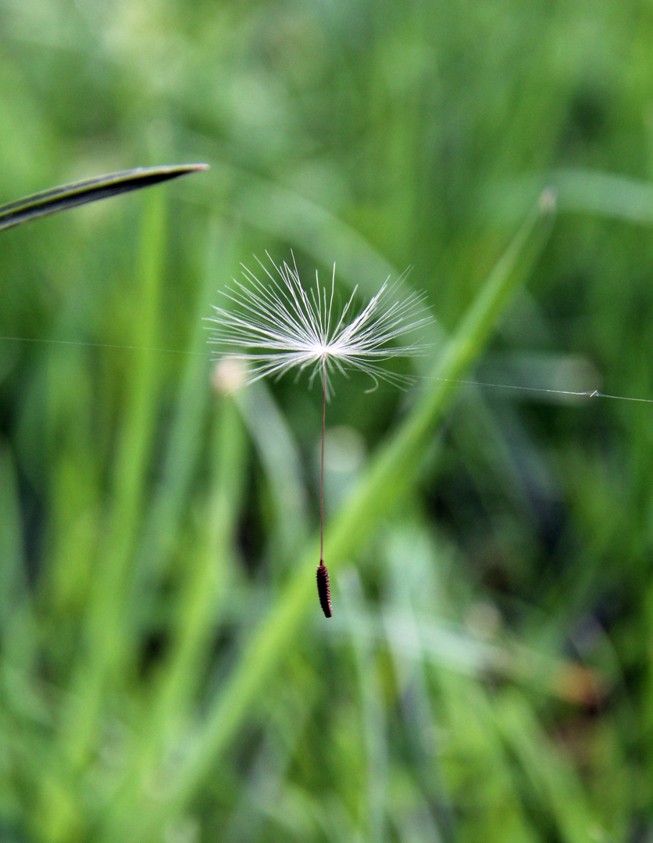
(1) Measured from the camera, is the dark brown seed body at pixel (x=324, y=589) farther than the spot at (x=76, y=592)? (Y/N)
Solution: N.
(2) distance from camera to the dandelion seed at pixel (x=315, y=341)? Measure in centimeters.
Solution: Roughly 7.6 cm.
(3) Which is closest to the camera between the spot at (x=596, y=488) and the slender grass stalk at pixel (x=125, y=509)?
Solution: The slender grass stalk at pixel (x=125, y=509).
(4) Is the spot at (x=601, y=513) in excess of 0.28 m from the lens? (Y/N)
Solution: N.
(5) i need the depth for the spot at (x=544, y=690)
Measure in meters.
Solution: Roughly 0.106 m.
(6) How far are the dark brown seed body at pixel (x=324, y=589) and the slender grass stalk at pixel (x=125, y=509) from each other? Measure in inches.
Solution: Roughly 1.3 in.
